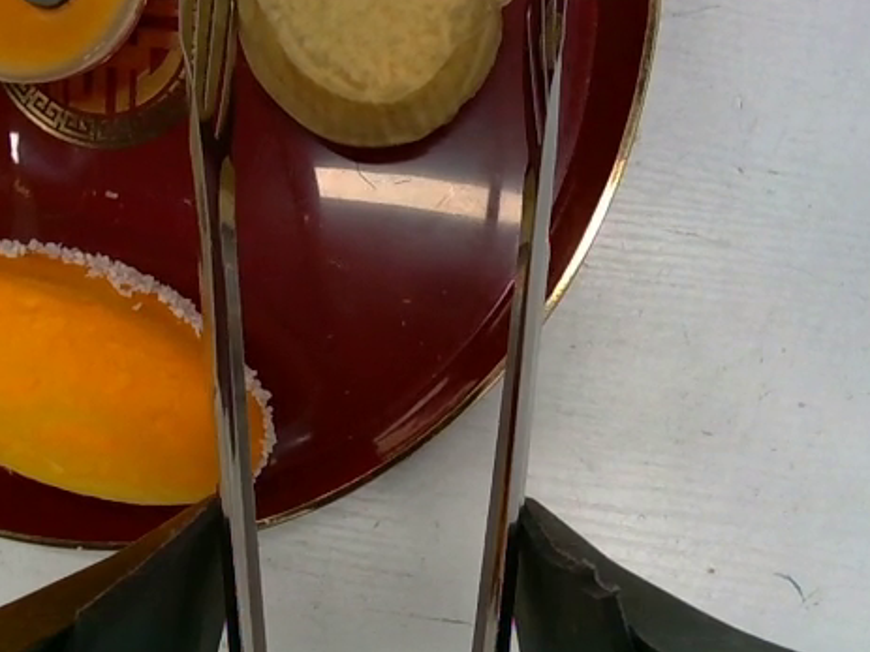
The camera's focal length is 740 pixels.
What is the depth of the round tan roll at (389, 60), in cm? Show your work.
Actual size ≈ 6.3 cm
Endpoints: (247, 60), (495, 60)
Size in the image = 495 - 247 = 248 px
Depth = focal length · actual size / size in the image = 740 · 6.3 / 248 = 18.8 cm
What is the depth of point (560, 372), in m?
0.23
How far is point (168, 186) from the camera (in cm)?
21.7
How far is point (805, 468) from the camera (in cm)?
22.7
